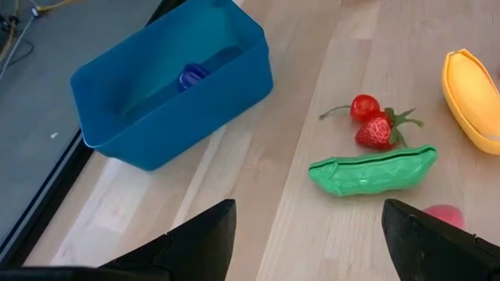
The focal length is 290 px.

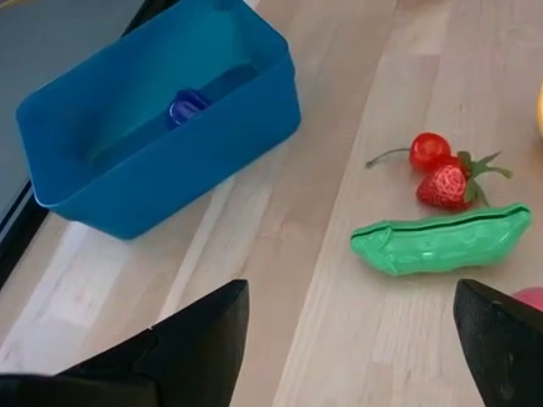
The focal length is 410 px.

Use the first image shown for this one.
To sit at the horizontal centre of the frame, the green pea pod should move left.
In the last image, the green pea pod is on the right.
